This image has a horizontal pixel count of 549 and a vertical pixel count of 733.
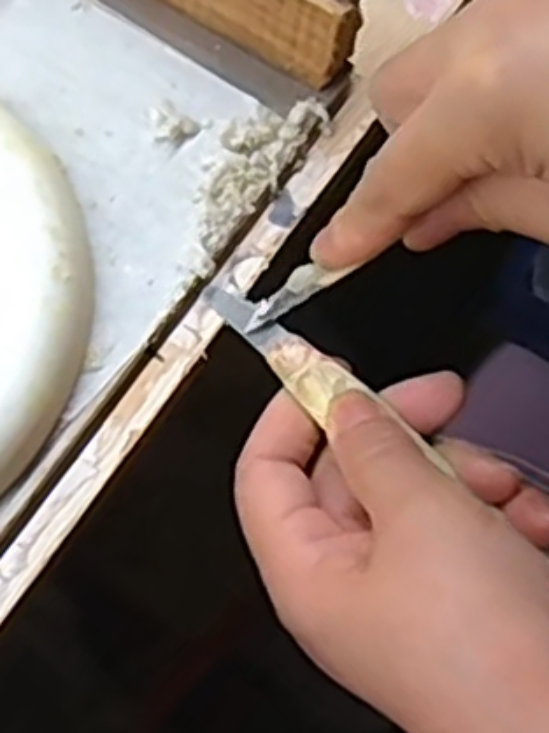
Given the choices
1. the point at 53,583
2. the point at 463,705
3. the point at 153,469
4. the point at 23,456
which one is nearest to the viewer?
the point at 463,705

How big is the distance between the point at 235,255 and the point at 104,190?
46 mm

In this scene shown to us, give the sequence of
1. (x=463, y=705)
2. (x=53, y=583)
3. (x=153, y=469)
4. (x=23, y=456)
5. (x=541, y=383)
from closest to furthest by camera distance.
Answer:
(x=463, y=705)
(x=23, y=456)
(x=541, y=383)
(x=53, y=583)
(x=153, y=469)

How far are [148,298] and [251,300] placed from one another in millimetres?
32

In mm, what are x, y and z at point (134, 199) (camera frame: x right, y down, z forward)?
(-44, -53, 319)

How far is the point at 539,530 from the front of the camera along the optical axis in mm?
292

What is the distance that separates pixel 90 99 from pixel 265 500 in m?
0.142

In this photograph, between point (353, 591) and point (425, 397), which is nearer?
point (353, 591)

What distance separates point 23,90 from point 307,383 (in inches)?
5.26

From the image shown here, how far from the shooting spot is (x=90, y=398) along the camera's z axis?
29.8 centimetres

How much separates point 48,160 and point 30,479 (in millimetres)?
96

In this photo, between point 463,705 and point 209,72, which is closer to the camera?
point 463,705

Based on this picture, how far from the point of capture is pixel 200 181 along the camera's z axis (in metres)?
0.320

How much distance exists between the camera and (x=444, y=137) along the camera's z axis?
245mm

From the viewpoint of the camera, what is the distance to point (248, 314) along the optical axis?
1.031ft

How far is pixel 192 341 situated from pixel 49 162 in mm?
70

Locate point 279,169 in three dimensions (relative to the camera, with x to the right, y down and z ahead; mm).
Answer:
(2, -63, 323)

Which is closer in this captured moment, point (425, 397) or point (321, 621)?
point (321, 621)

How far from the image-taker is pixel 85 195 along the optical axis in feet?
1.041

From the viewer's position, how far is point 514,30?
0.772 ft

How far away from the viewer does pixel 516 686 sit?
237 millimetres

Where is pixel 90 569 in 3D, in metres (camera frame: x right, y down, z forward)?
(-0.107, 0.116, 0.602)

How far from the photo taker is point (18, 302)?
0.935 feet
